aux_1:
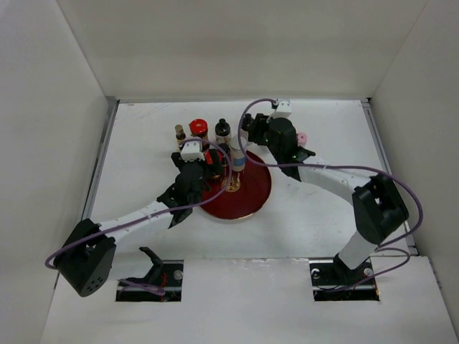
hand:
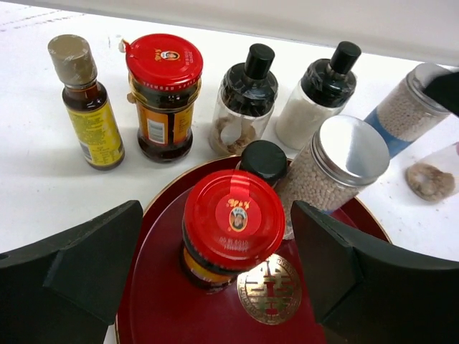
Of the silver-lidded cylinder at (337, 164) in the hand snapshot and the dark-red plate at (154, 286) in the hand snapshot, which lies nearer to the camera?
the silver-lidded cylinder
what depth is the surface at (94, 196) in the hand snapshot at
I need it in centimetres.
~30.7 cm
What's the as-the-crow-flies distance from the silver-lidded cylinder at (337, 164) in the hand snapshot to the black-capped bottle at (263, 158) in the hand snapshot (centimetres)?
~6.4 cm
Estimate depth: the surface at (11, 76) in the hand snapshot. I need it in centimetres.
~36.0 cm
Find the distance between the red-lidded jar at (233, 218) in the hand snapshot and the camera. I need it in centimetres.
~17.6 cm
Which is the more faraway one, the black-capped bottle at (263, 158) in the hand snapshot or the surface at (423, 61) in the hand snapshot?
the surface at (423, 61) in the hand snapshot
